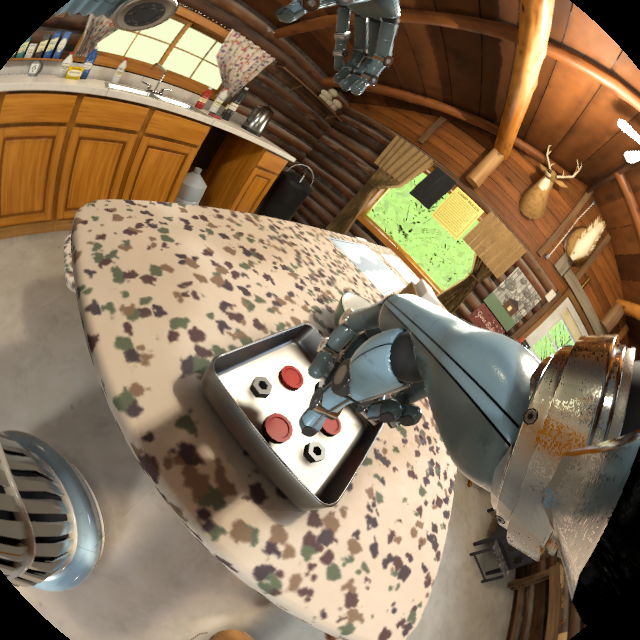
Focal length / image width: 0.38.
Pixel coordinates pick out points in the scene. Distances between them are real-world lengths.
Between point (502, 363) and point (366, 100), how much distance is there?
350.2 centimetres

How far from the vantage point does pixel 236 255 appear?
40.4cm

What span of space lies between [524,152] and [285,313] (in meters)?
3.132

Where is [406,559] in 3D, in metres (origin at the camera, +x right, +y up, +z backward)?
(0.107, -0.296, -0.184)

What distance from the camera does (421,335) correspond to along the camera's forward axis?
0.093 metres

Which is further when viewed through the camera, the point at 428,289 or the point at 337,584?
the point at 428,289

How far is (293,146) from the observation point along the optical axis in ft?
8.423

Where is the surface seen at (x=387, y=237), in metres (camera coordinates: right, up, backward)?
(0.776, 0.949, -2.633)

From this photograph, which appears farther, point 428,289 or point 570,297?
point 570,297

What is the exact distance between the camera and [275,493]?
0.182 m

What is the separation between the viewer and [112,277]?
0.684 ft

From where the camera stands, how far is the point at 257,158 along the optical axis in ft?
5.283

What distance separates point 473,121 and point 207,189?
2761mm

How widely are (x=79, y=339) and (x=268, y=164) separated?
1.821 metres

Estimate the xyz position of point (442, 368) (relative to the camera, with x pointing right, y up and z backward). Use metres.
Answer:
(0.039, -0.015, -0.069)

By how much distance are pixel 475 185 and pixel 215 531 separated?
2875 mm

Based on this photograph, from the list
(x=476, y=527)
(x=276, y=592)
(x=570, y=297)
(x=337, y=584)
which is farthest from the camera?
(x=570, y=297)

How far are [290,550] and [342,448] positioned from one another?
0.139m

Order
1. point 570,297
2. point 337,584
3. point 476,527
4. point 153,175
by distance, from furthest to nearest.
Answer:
point 570,297 → point 476,527 → point 153,175 → point 337,584

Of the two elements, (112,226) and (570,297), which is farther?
(570,297)

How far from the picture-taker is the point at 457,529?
1.253 m

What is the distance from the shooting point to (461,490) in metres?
1.646

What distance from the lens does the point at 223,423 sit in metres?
0.202
